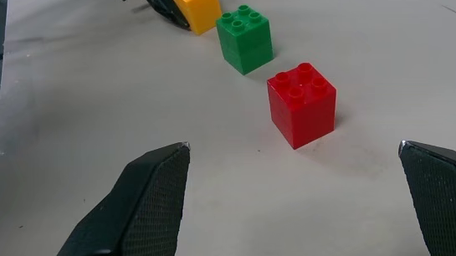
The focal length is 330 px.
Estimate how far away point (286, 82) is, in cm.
19.2
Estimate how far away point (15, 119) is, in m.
0.272
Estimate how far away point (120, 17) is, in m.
0.351
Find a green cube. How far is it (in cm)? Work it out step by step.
Pixel: (244, 33)
Opposite edges: (238, 7), (253, 69)
Size in pixels = sqrt((253 - 238)^2 + (69 - 7)^2) = 64 px
Real size ≈ 4.9 cm
Distance from the camera = focal length * real size / size in pixels = 330 * 4.9 / 64 = 25.3 cm
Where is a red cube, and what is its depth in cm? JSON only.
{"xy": [302, 95], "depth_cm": 18.5}
